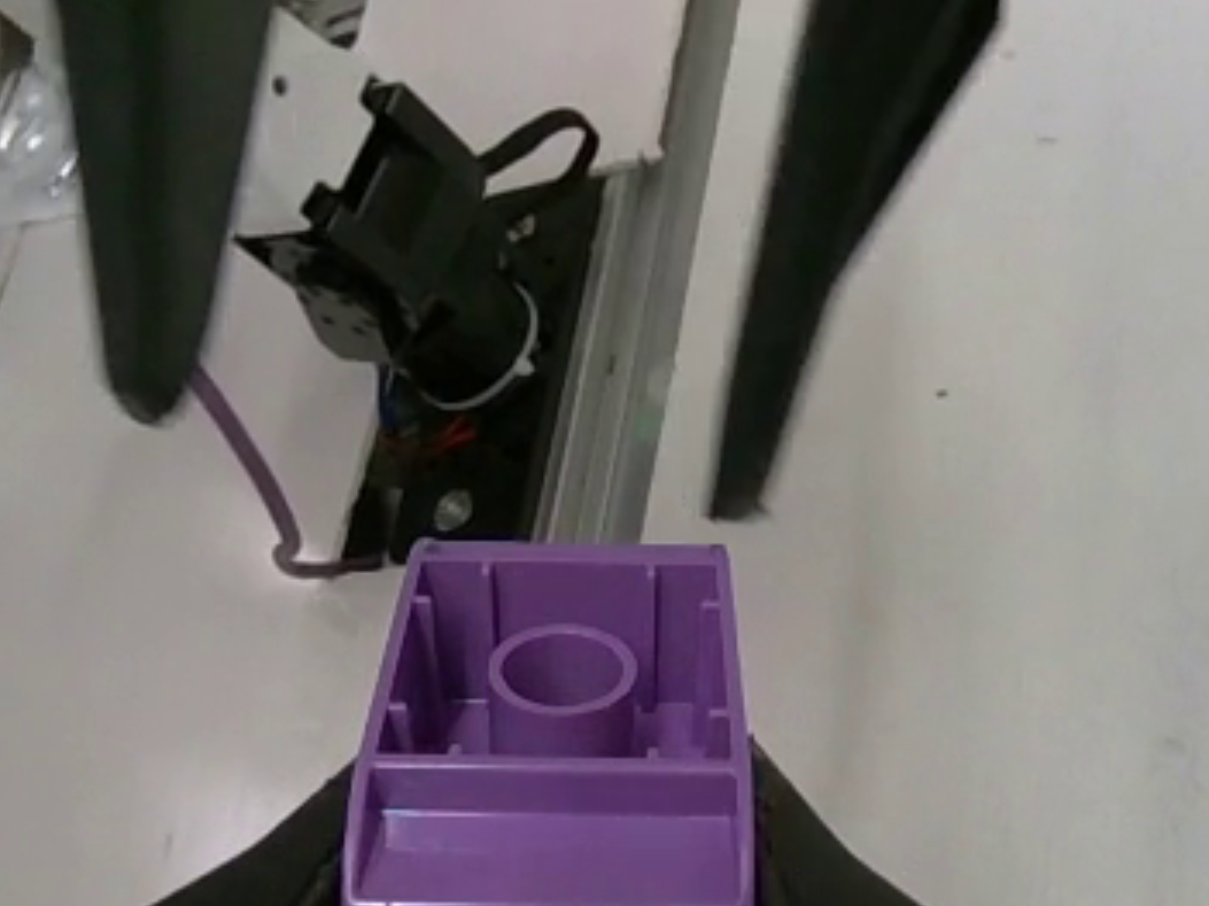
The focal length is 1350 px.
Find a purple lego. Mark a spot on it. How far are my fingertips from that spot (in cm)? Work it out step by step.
Where the fingertips would meet: pixel (570, 770), depth: about 14.9 cm
Purple lego: pixel (545, 849), depth: about 10.5 cm
Forward = object depth - fingertip depth = 10.5 - 14.9 = -4.4 cm
Right of the fingertips: about 0.0 cm
Down from the fingertips: about 0.1 cm
Straight-line distance = sqrt(forward^2 + right^2 + down^2) = sqrt((-4.4)^2 + 0.0^2 + 0.1^2) = 4.4 cm
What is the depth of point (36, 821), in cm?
65.6
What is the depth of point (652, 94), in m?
0.64
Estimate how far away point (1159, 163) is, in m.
0.49
